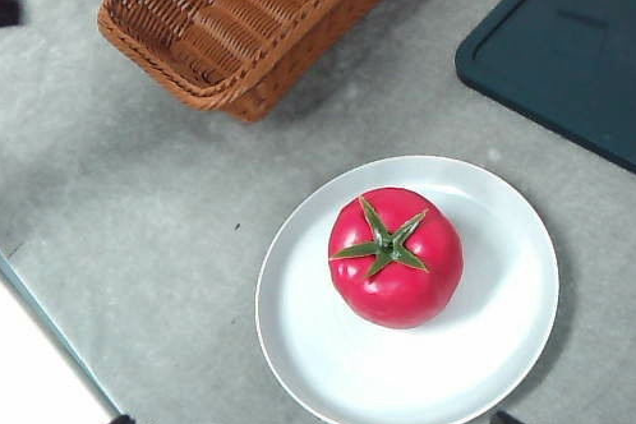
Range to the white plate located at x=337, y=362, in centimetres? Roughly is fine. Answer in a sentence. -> The camera sees the white plate located at x=337, y=362 at a depth of 36cm.
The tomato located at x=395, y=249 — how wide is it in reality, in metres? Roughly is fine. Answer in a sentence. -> A gripper closing on the tomato located at x=395, y=249 needs an opening of about 0.07m.
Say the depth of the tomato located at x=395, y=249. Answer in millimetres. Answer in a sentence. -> From the viewpoint of this photo, the tomato located at x=395, y=249 is 311mm away.
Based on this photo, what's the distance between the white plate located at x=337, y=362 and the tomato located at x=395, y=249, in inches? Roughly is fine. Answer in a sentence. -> The Euclidean distance from the white plate located at x=337, y=362 to the tomato located at x=395, y=249 measures 4in.
